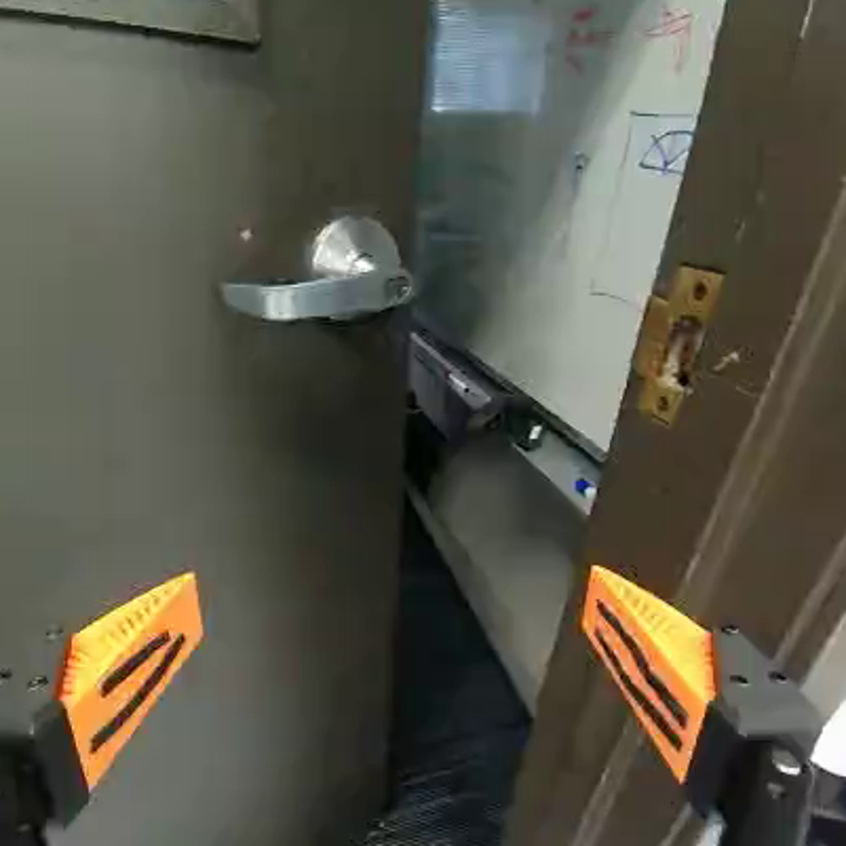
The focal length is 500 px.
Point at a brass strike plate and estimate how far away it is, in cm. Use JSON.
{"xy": [678, 319], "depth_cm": 22.0}
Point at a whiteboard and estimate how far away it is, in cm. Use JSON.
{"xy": [570, 45], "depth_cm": 71.1}
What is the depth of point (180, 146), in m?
0.322
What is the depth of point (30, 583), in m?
0.383
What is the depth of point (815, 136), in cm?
15.7
